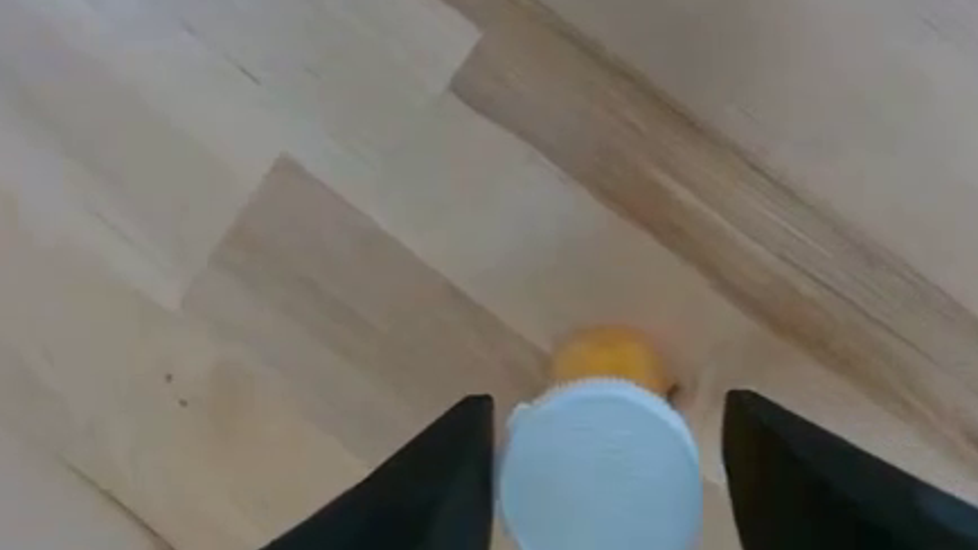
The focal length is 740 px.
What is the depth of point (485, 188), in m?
0.148
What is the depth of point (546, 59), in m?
0.143
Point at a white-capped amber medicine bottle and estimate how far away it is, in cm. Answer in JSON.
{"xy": [602, 483], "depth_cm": 9.1}
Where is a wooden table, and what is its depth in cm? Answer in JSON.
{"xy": [109, 156], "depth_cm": 15.7}
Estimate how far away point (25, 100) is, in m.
0.158
